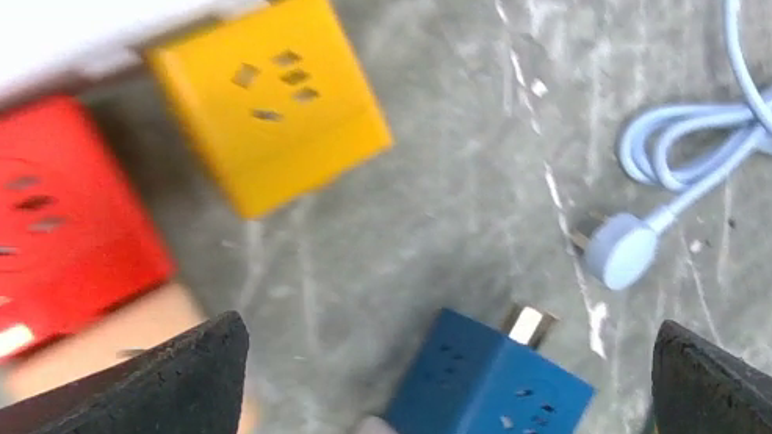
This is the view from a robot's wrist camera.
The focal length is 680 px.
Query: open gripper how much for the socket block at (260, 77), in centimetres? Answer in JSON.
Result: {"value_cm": 5.9}
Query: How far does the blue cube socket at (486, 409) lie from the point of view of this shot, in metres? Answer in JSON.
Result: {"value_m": 0.270}
